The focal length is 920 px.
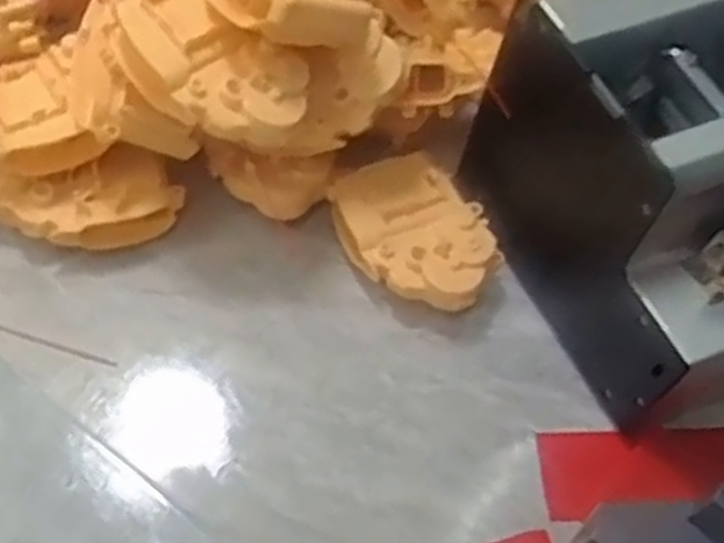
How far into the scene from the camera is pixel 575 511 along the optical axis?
1.504ft

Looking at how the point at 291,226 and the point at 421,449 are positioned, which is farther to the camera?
the point at 291,226

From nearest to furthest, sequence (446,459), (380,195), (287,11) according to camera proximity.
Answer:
(287,11)
(446,459)
(380,195)

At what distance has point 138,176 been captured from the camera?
0.496 m

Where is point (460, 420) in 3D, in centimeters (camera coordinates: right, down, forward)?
(5.1, 7.8, 47.7)

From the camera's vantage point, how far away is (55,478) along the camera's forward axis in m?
0.432

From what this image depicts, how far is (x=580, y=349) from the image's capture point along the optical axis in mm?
502

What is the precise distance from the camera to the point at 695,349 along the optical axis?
42.5cm

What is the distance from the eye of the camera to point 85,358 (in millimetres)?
469

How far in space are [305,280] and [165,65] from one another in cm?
14.2

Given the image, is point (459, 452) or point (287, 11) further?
point (459, 452)

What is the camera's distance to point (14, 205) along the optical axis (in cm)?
48.5

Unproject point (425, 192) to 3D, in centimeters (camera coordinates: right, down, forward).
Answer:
(3.5, -4.3, 51.7)

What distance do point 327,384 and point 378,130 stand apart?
164 millimetres

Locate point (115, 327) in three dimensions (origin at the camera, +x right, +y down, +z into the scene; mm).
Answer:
(-132, 30, 481)

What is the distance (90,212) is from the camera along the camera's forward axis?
18.94 inches

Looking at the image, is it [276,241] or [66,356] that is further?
[276,241]

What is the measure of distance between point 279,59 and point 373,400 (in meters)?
0.180

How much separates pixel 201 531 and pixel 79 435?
7.9 centimetres

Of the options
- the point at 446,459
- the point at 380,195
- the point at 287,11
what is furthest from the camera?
the point at 380,195

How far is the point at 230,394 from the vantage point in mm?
467

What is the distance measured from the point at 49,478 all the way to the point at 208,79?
0.207 meters

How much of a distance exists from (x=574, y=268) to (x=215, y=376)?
203 millimetres
